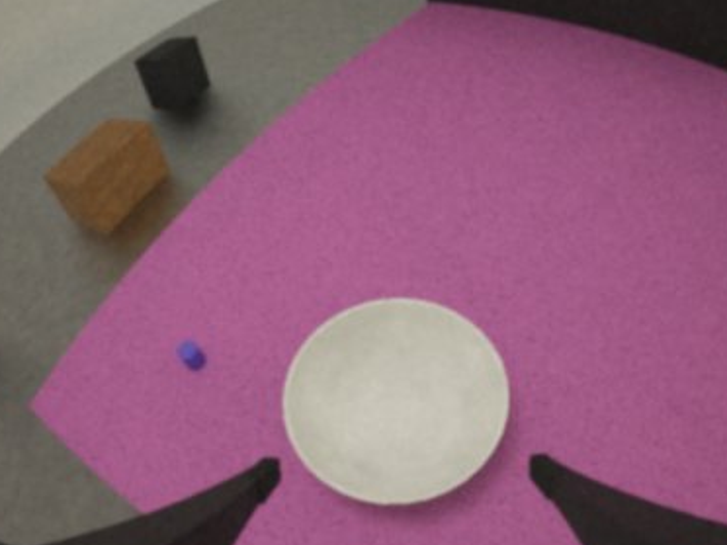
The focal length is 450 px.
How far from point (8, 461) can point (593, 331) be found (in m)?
2.04

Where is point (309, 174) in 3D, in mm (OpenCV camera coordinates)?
(-76, -136, 620)

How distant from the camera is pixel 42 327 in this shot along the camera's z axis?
1.76m

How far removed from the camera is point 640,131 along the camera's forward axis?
0.62 meters

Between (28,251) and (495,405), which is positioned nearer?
(495,405)

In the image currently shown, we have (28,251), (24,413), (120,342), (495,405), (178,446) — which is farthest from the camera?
(28,251)

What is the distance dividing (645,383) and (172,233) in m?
0.59

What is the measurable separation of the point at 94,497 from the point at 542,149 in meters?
1.64

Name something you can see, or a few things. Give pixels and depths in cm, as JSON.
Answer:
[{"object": "cylinder", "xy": [192, 356], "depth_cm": 42.1}, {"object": "bowl", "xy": [395, 401], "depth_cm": 38.9}]

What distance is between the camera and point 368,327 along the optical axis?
40.7cm

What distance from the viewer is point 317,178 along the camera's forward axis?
0.61m

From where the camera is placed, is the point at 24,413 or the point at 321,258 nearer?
the point at 321,258

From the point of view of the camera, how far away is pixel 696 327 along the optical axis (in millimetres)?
392

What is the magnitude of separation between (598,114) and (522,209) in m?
0.31

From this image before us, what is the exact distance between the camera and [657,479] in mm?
305

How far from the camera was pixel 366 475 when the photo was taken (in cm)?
33.5

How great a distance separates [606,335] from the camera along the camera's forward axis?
1.328 ft

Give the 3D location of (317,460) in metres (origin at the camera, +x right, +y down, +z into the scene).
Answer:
(-0.037, 0.143, 0.328)
